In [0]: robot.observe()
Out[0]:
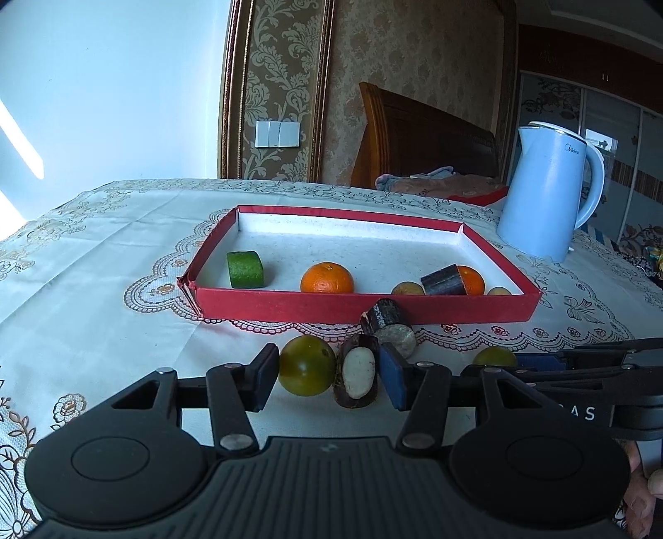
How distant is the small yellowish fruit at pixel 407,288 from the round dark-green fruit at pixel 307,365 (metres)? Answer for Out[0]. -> Approx. 0.14 m.
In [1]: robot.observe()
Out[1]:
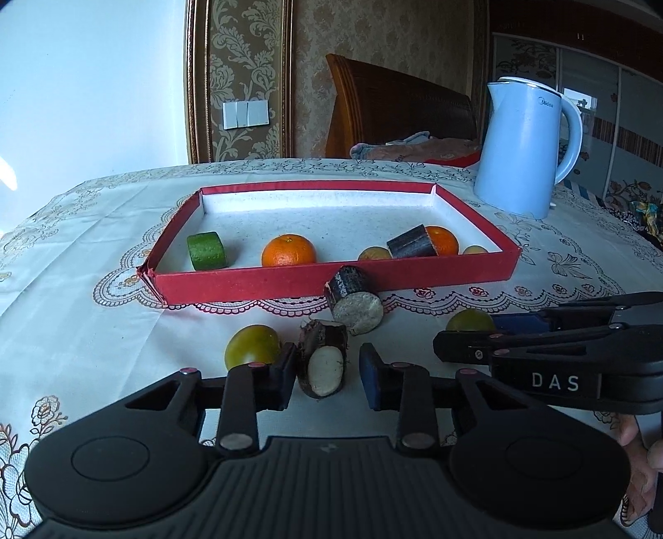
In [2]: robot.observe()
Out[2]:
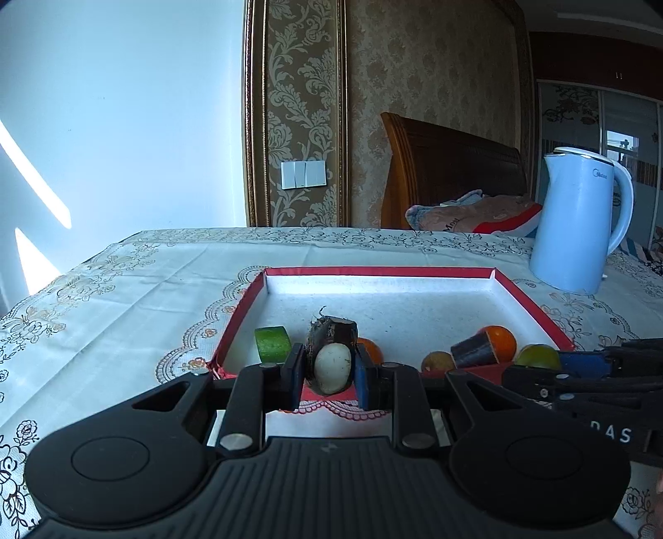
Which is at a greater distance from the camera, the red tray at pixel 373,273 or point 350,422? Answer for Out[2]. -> The red tray at pixel 373,273.
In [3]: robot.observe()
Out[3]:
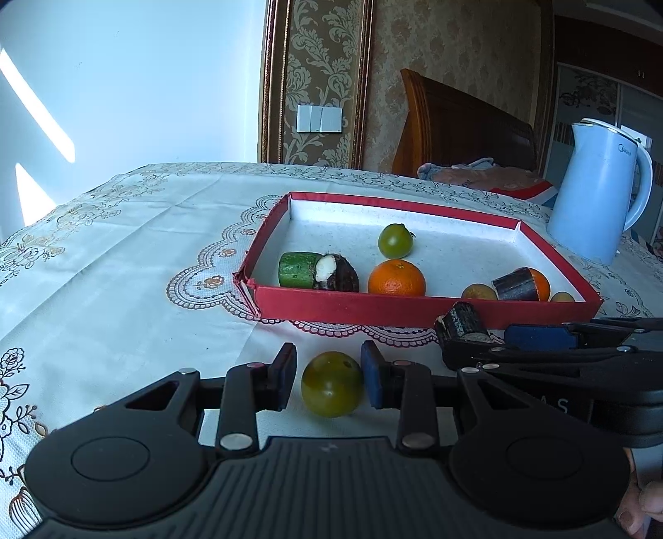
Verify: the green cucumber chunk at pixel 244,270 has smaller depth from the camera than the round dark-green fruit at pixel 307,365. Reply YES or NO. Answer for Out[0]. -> NO.
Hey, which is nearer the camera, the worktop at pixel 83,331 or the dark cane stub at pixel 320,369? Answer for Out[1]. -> The dark cane stub.
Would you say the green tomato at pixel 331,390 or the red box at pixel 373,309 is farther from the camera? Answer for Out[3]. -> The red box.
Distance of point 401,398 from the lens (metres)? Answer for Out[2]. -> Approx. 0.08 m.
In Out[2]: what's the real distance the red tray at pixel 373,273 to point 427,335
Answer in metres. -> Approx. 0.11 m.
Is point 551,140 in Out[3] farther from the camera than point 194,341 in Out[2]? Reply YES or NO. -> YES.
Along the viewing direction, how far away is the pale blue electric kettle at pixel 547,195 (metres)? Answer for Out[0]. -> Approx. 0.41 m.
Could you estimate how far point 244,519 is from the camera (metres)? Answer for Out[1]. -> Approx. 0.04 m.
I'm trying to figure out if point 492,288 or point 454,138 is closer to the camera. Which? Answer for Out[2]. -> Point 492,288.
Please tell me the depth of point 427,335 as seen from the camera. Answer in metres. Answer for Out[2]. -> Approx. 0.31 m.
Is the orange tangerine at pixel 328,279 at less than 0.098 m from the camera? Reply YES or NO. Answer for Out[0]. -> NO.
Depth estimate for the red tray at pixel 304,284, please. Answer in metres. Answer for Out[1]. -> Approx. 0.22 m.
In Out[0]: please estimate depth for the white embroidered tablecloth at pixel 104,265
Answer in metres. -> Approx. 0.28 m.
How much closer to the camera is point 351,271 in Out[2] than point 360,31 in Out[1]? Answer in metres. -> 0.76 m.
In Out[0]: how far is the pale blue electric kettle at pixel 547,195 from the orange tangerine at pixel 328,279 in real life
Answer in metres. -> Approx. 0.43 m.
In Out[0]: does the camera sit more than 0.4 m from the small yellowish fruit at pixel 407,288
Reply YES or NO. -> NO.
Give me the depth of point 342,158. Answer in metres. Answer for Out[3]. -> Approx. 1.07 m.
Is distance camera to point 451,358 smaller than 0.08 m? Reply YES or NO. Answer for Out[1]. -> NO.
